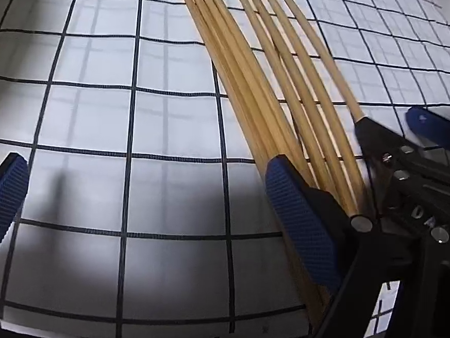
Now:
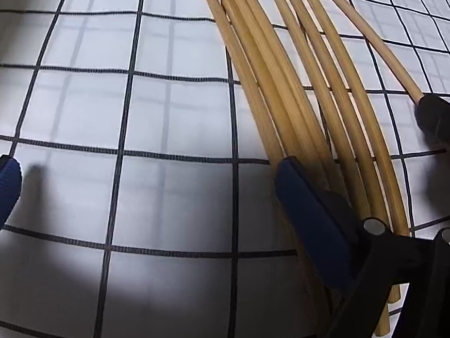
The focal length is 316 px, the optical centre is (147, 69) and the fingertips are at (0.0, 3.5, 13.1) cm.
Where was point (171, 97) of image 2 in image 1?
[168, 109]
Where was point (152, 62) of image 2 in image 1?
[151, 80]
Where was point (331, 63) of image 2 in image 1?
[302, 80]
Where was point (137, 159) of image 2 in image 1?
[143, 161]
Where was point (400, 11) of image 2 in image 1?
[364, 33]
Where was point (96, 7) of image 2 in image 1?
[98, 30]
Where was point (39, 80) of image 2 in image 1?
[52, 94]
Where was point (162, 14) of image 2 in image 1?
[157, 38]
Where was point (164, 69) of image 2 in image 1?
[161, 85]
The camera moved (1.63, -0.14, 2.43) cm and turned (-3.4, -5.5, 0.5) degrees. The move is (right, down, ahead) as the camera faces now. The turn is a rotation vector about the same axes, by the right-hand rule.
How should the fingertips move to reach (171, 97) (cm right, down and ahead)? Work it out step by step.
Same point in image 1: (168, 109)
Lens distortion: small
Corrected for the turn = (168, 109) rotated by (3.4, 5.5, -0.5) degrees = (199, 90)
Disparity in x = 199 - 171 = 28 px
Pixels from centre = 199 - 147 = 52 px
Depth = (focal length · move right - pixels from centre · move ahead) / disparity = (316 · 1.63 - 52 · 2.43) / 28 = (515.08 - 126.36) / 28 = 388.72 / 28 = 13.9 cm
Right of the camera = (x - centre x) · depth / focal length = (171 - 147) · 13.9 / 316 = 1.1 cm
Down from the camera = (y - centre y) · depth / focal length = (97 - 69) · 13.9 / 316 = 1.2 cm
From the fingertips = (right, down, depth) - fingertips = (1.1, 1.2, 13.9) - (0.0, 3.5, 13.1) = (1.1, -2.3, 0.8) cm
Between the fingers? no
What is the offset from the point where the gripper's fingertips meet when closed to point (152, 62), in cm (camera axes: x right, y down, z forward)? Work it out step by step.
Same point in image 1: (151, 80)
Lens distortion: small
Corrected for the turn = (151, 80) rotated by (3.4, 5.5, -0.5) degrees = (181, 61)
Disparity in x = 181 - 152 = 29 px
Pixels from centre = 181 - 147 = 34 px
Depth = (focal length · move right - pixels from centre · move ahead) / disparity = (316 · 1.63 - 34 · 2.43) / 29 = (515.08 - 82.62) / 29 = 432.46 / 29 = 14.9 cm
Right of the camera = (x - centre x) · depth / focal length = (152 - 147) · 14.9 / 316 = 0.2 cm
Down from the camera = (y - centre y) · depth / focal length = (62 - 69) · 14.9 / 316 = -0.3 cm
From the fingertips = (right, down, depth) - fingertips = (0.2, -0.3, 14.9) - (0.0, 3.5, 13.1) = (0.2, -3.8, 1.8) cm
Between the fingers? no
